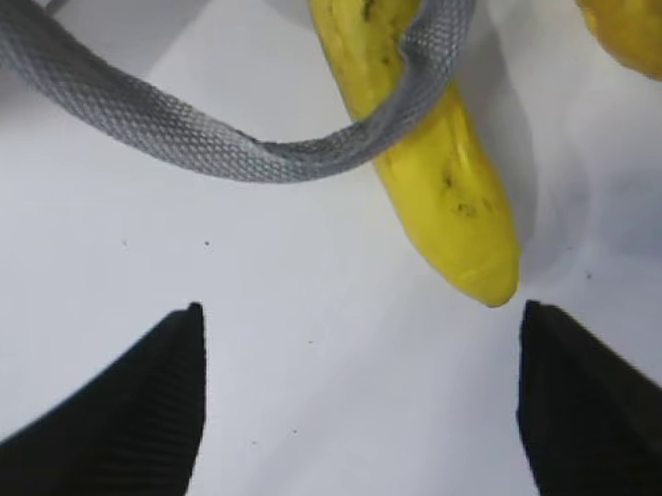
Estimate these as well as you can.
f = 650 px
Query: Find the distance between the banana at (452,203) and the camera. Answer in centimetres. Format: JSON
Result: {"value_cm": 19.1}
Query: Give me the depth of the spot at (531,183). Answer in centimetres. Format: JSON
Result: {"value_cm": 22.6}
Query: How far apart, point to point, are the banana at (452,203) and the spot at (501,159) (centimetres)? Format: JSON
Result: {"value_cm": 4.5}
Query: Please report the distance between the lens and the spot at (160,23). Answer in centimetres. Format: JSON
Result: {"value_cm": 22.1}
